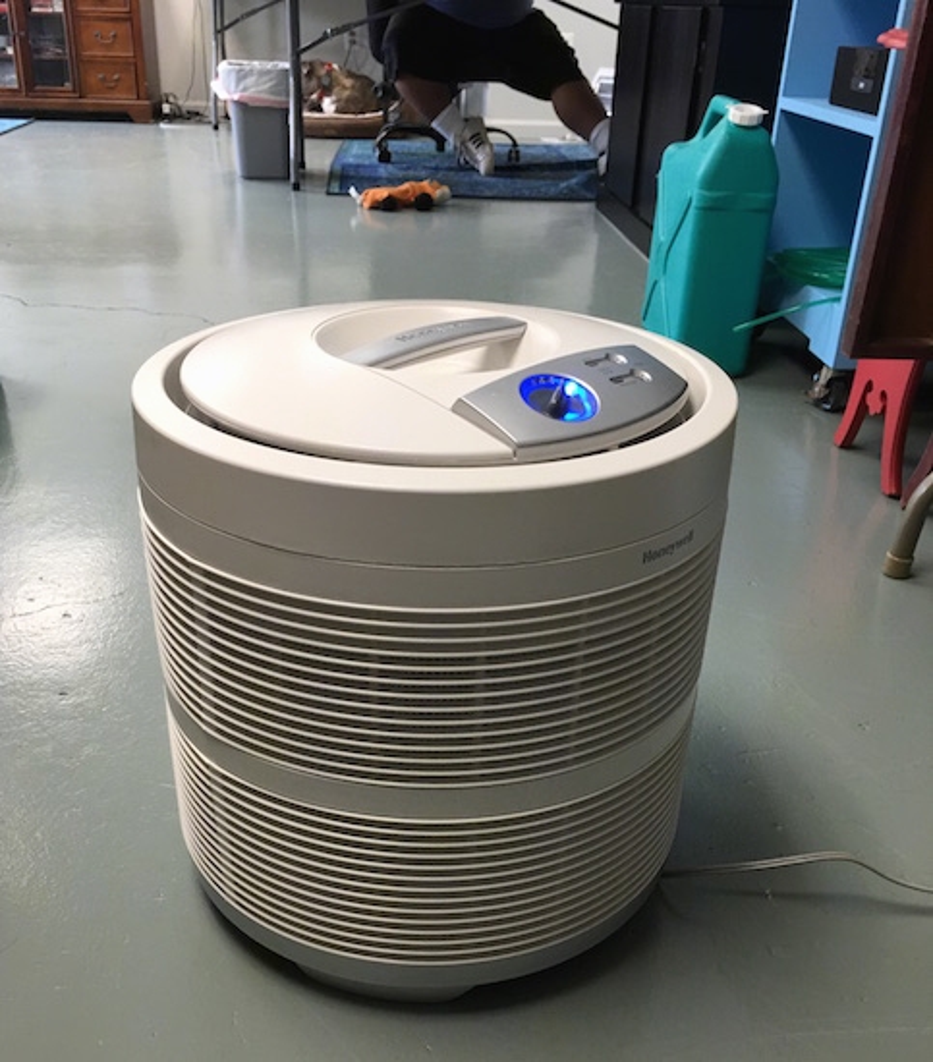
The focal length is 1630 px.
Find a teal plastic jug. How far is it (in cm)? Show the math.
Location: (713, 234)
Edge pixels: (700, 352), (731, 99)
Size in the image = sqrt((731 - 700)^2 + (352 - 99)^2) = 255 px
Physical size: about 39.9 cm
Distance from the camera = focal length * physical size / size in the image = 1630 * 39.9 / 255 = 255.0 cm
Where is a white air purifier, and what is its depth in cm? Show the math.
Location: (429, 626)
Edge pixels: (424, 997), (441, 302)
Size in the image = sqrt((441 - 424)^2 + (997 - 302)^2) = 695 px
Physical size: about 67.1 cm
Distance from the camera = focal length * physical size / size in the image = 1630 * 67.1 / 695 = 157.4 cm
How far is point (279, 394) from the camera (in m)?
1.579
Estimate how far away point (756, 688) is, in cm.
191.9
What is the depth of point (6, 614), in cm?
197.6
